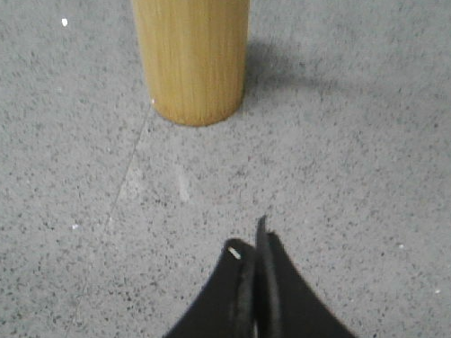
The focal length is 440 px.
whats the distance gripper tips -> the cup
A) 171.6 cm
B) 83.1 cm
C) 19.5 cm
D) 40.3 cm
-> C)
